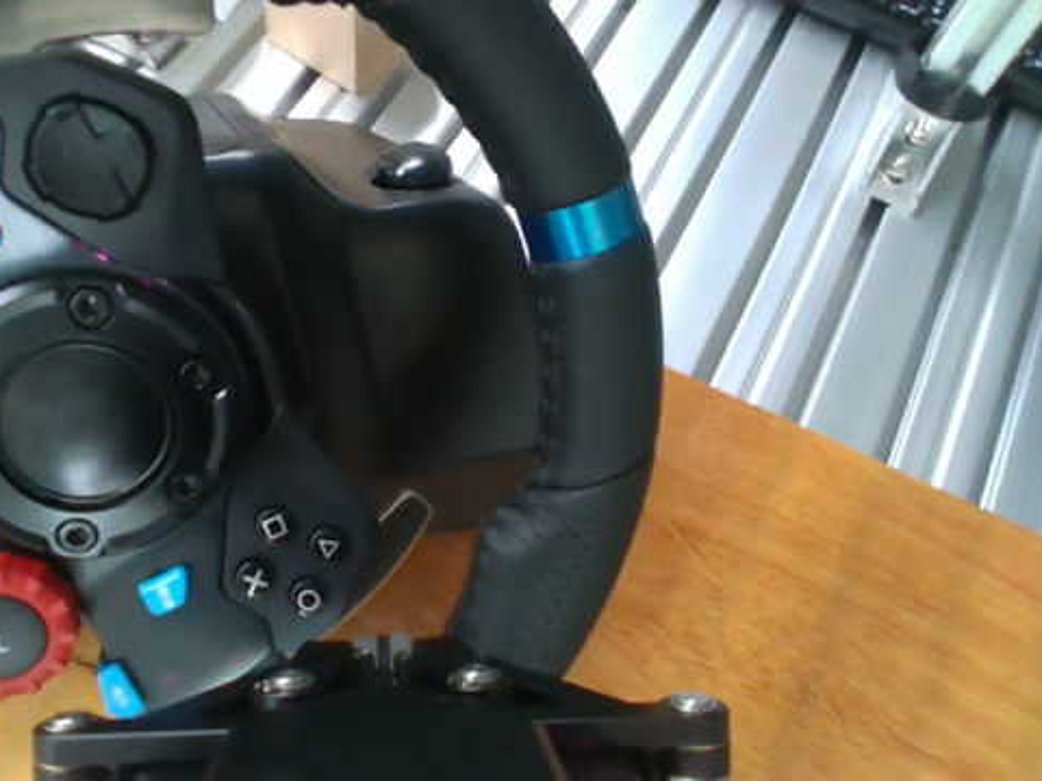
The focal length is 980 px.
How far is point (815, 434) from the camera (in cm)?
41.5
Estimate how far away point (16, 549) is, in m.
0.230
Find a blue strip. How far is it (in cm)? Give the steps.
Position in the image: (589, 224)
Edge pixels: (531, 245), (636, 211)
Size in the image = √((636 - 531)² + (245 - 211)²) = 110 px
Actual size ≈ 2.2 cm
Depth = focal length · actual size / size in the image = 980 · 2.2 / 110 = 19.6 cm
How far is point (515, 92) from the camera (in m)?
0.189
